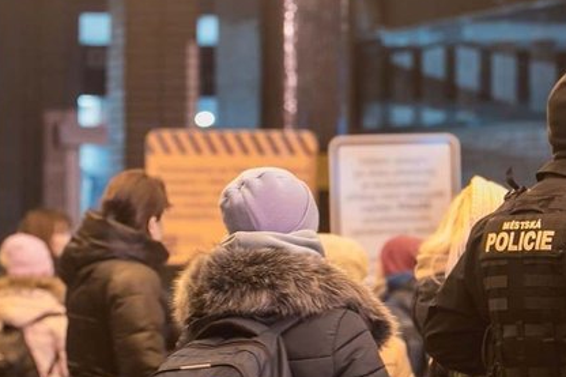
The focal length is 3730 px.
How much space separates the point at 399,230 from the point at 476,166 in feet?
35.7

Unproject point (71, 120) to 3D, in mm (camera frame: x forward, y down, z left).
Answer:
(35440, -644, 2003)

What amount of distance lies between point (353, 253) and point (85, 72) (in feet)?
76.1

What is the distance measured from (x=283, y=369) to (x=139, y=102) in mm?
13412

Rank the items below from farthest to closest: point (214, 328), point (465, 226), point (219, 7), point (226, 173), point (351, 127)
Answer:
point (351, 127)
point (219, 7)
point (226, 173)
point (465, 226)
point (214, 328)

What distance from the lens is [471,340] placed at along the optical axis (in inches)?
394

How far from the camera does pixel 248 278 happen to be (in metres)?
9.05

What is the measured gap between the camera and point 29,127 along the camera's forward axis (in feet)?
118

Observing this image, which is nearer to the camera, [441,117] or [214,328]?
[214,328]

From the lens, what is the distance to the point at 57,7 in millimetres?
35976

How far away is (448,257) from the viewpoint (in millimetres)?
11622

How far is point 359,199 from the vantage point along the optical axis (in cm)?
2037

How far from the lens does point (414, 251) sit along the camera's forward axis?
58.8ft

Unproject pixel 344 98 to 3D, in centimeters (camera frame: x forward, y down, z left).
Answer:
(2156, -52, -36)

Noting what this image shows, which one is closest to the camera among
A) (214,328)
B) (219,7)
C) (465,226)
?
(214,328)

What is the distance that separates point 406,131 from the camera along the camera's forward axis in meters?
34.1

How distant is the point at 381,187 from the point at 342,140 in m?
0.33

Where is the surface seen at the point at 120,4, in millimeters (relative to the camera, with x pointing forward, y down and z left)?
(22597, -1110, 982)

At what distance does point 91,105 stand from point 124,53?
14.1 metres

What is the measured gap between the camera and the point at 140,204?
1299 centimetres

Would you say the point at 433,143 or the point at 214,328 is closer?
the point at 214,328

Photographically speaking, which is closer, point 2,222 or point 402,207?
point 402,207

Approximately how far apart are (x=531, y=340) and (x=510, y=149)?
68.1 feet
